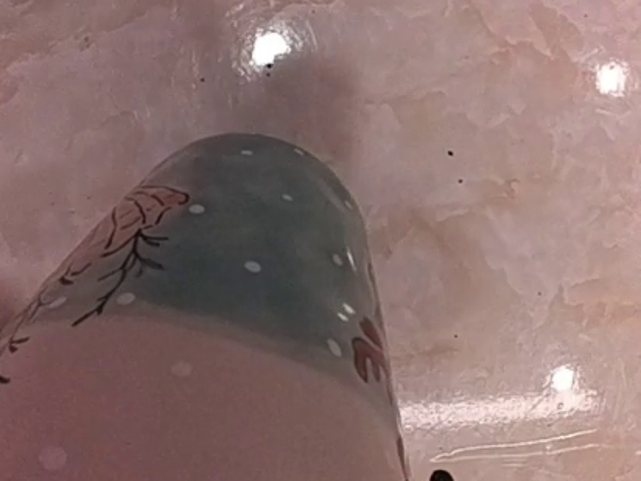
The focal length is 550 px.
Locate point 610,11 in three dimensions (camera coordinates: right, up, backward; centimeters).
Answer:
(12.2, 9.8, -19.7)

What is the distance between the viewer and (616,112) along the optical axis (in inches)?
8.26

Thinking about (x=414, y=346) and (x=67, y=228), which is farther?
(x=414, y=346)

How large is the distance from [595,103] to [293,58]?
128 mm

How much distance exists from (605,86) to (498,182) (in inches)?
2.57

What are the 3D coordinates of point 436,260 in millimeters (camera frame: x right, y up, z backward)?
(48, -8, -223)

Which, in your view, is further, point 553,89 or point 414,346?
point 414,346

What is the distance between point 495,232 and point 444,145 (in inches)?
1.72

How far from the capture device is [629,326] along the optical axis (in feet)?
0.786

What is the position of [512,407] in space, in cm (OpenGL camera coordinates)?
(9.1, -8.2, -24.7)

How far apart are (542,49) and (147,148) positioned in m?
0.162

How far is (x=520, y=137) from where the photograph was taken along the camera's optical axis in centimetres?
21.1

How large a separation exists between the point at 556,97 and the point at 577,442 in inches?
7.11

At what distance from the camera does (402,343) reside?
0.232 m

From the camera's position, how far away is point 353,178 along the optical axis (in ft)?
0.693

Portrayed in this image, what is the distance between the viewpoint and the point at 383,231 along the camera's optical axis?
218 mm

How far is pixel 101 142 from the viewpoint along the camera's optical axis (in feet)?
0.661

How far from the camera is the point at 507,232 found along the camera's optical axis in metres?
0.222

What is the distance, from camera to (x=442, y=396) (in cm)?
24.1

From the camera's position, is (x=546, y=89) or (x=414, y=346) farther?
(x=414, y=346)

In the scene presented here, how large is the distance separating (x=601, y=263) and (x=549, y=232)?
33mm
